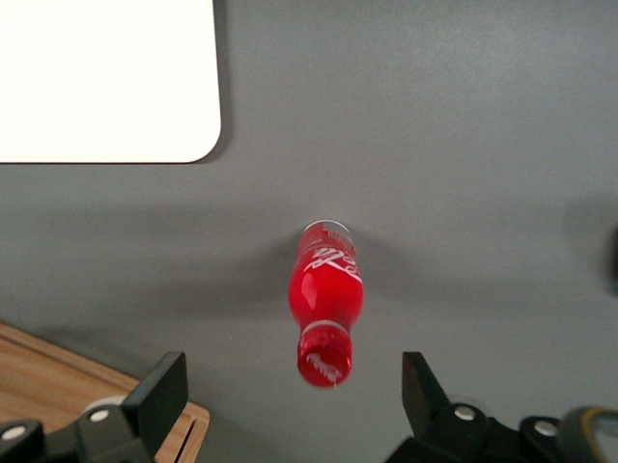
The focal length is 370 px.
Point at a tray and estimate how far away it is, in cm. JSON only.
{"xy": [105, 77], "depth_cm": 31.2}
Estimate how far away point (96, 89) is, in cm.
31.5
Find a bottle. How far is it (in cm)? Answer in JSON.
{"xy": [325, 294], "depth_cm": 22.5}
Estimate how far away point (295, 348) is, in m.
0.389
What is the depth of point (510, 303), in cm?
37.1
